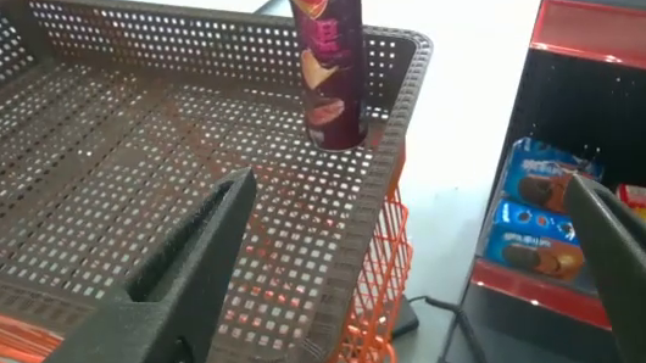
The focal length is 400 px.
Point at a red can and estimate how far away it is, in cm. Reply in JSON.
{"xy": [324, 3], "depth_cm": 28.8}
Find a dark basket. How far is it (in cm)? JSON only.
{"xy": [143, 91], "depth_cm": 46.9}
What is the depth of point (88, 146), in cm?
41.2
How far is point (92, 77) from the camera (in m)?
0.491
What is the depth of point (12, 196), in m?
0.370
